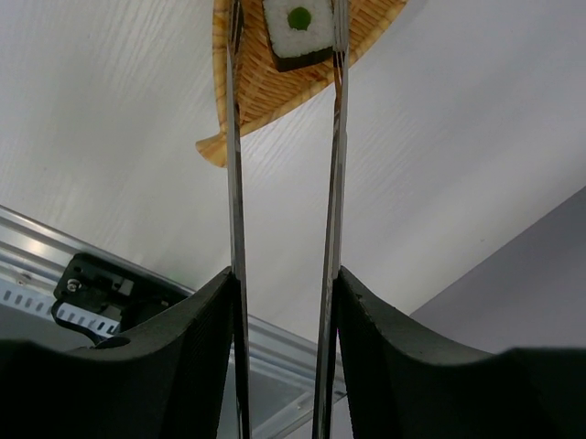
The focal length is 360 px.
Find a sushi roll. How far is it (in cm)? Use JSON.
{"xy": [299, 25], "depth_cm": 21.3}
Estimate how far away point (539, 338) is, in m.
0.350
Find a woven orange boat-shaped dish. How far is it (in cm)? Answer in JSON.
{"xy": [269, 93], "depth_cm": 24.2}
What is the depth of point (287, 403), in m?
0.546
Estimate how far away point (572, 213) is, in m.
0.351
